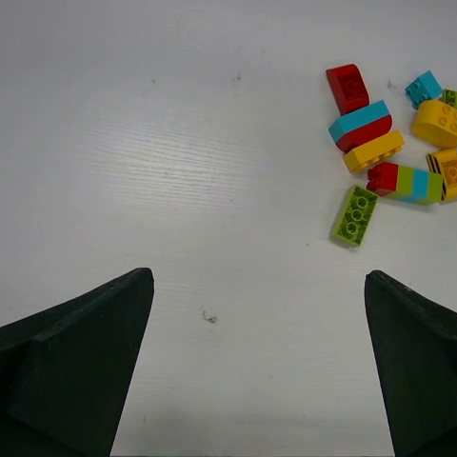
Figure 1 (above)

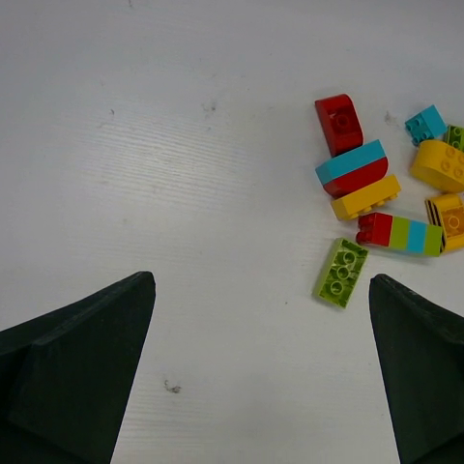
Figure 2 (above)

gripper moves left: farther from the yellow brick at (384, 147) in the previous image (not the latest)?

Yep.

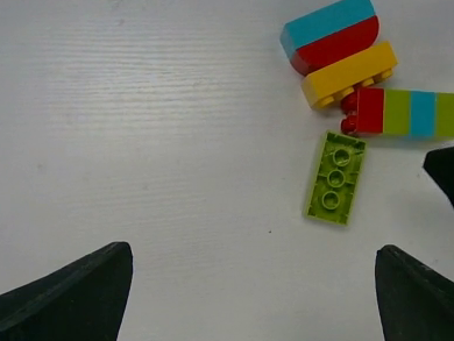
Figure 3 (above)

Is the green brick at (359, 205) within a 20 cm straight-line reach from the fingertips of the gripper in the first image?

Nope.

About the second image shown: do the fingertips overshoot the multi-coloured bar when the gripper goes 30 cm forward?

Yep.

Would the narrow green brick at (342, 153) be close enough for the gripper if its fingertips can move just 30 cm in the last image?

Yep.

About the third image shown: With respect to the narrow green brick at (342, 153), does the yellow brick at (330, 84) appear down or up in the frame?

Up.

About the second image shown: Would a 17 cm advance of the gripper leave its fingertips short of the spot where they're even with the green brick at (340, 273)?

Nope.

